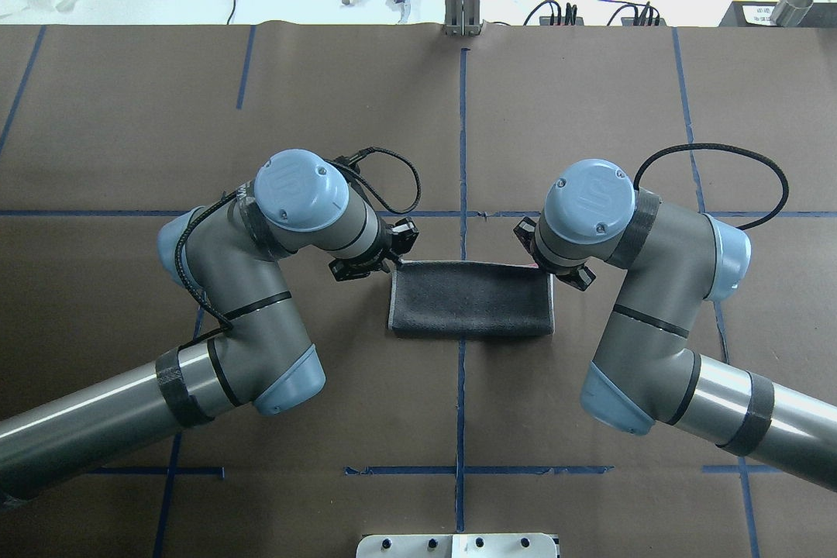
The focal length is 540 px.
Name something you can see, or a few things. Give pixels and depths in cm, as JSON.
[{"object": "aluminium frame post", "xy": [462, 17], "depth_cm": 99.2}]
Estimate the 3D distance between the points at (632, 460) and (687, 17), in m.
0.97
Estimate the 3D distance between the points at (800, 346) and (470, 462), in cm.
52.9
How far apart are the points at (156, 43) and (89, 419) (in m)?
0.82
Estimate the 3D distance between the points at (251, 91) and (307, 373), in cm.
65.1
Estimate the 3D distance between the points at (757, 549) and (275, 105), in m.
1.03
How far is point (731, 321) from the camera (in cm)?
83.2
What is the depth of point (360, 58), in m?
1.02
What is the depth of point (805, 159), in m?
0.94
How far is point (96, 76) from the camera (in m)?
0.98
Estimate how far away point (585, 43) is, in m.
1.03
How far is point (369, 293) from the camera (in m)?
0.85
